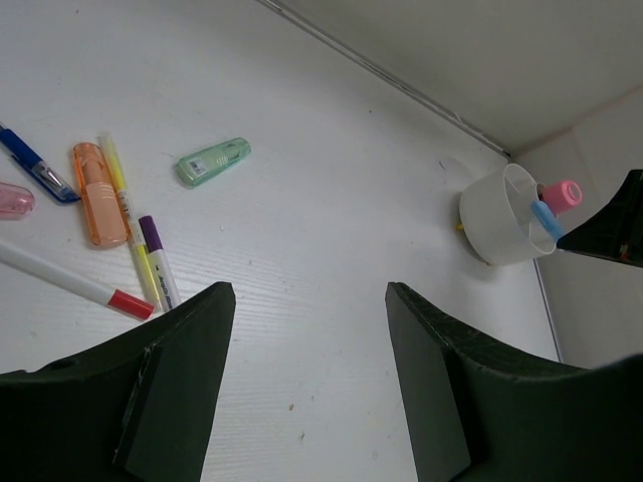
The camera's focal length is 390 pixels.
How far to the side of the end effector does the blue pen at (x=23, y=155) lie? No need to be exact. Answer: 207 mm to the left
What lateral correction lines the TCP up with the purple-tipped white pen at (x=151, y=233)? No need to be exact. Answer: 132 mm to the left
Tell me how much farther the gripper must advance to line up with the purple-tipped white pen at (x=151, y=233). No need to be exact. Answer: about 124 mm
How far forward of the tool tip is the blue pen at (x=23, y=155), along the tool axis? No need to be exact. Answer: about 143 mm
